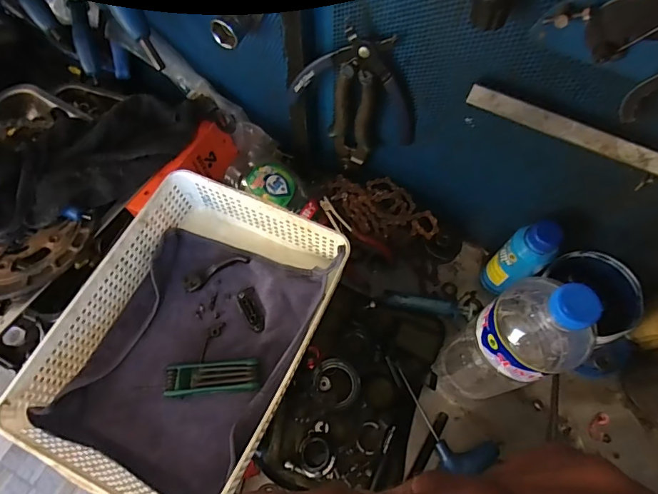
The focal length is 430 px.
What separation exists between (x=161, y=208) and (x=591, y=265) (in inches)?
20.94

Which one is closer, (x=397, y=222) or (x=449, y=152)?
(x=449, y=152)

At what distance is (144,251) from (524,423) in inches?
19.95

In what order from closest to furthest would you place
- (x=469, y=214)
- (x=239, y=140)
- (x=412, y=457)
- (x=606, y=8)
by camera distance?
(x=606, y=8), (x=412, y=457), (x=469, y=214), (x=239, y=140)

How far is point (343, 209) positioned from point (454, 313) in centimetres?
20.2

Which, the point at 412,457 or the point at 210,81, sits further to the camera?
the point at 210,81

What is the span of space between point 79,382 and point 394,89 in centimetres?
47.8

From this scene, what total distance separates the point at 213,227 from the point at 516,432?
0.461 metres

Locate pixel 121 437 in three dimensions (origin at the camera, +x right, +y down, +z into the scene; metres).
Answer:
(-0.228, 0.210, 0.468)

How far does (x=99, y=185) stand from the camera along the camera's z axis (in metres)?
0.506

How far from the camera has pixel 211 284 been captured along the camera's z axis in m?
0.545

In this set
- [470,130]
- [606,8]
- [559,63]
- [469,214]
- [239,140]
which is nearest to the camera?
[606,8]

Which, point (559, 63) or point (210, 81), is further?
point (210, 81)

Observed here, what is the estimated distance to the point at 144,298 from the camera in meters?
0.528

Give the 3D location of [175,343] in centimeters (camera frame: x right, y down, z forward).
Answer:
(-18.5, 11.6, 51.3)

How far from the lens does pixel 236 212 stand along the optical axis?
1.814 feet

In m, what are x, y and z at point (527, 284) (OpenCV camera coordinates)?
(0.169, 0.032, 0.363)

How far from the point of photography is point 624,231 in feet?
1.631

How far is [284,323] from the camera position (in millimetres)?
518

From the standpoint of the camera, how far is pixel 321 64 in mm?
438

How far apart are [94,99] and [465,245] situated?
62.7 centimetres

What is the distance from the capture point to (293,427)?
497mm

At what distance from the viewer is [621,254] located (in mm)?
530
